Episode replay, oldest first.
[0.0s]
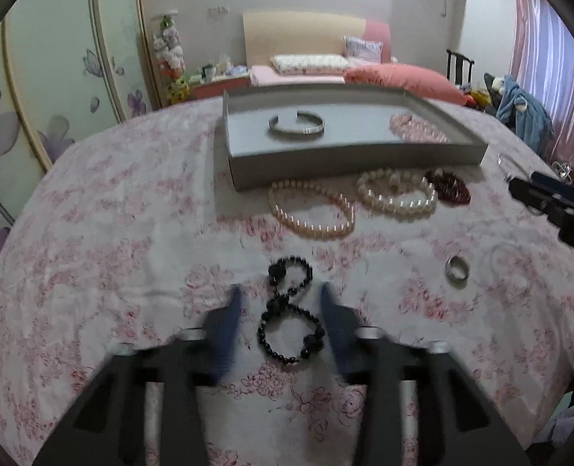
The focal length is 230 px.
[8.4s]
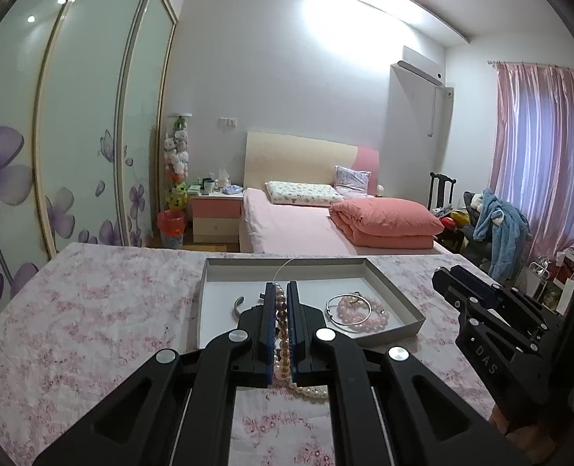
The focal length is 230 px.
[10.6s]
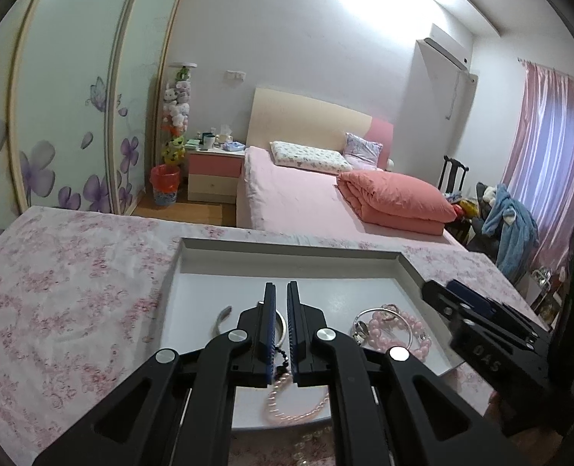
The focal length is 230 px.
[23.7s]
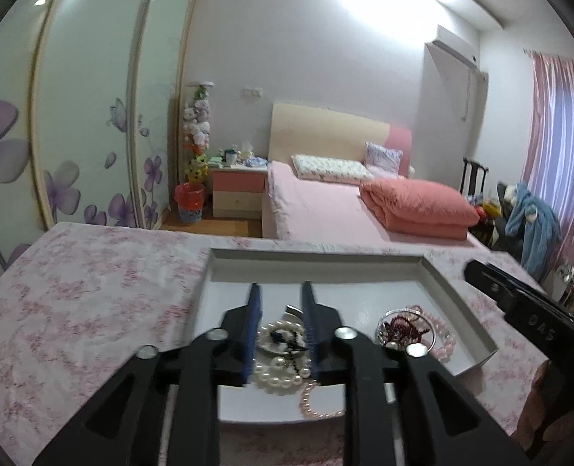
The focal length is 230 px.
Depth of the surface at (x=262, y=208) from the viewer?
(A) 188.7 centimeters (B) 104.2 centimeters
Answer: A
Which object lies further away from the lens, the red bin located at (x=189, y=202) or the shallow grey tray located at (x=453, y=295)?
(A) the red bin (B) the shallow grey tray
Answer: A
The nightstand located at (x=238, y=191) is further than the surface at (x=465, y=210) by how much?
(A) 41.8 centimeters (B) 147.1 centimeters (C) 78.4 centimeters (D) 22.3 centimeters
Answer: C
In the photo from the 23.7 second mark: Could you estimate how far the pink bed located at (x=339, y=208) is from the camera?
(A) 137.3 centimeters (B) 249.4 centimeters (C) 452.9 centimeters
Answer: A
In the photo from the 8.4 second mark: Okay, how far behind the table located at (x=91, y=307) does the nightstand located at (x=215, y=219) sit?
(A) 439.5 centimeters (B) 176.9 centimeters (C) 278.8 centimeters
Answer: B
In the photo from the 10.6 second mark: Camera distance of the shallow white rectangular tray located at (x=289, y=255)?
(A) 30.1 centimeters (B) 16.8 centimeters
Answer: A
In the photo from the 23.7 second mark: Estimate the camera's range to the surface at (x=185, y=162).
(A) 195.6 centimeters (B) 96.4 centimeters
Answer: A
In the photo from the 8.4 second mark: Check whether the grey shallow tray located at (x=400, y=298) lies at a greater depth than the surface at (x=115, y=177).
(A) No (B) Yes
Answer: A
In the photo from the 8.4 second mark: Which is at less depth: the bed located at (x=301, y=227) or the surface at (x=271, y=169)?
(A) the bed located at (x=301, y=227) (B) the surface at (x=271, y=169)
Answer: A
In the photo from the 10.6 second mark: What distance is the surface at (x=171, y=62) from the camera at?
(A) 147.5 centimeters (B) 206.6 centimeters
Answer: A
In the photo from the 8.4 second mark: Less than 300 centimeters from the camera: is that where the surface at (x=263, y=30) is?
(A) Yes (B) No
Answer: A
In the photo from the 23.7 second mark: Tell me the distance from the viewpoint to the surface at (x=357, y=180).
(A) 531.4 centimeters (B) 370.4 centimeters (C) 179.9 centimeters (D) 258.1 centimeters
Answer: C
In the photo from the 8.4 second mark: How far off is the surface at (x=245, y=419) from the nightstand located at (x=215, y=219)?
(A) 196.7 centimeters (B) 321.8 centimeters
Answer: A
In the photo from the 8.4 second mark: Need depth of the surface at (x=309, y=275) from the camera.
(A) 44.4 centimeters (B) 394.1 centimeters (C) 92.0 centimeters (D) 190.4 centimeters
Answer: A
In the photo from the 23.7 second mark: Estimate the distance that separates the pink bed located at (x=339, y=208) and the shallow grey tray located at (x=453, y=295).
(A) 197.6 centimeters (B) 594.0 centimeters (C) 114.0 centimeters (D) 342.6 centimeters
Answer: C
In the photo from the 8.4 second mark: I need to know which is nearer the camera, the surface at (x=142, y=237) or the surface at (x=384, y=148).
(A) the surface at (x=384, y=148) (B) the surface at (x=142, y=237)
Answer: B
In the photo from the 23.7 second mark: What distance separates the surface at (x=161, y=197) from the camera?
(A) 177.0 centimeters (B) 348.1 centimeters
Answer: A
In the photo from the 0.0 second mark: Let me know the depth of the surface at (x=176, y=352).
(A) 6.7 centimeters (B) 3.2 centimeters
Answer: A
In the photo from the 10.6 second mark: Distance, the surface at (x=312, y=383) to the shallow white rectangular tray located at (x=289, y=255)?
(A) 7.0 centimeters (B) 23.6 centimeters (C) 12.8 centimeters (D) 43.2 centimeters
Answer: B
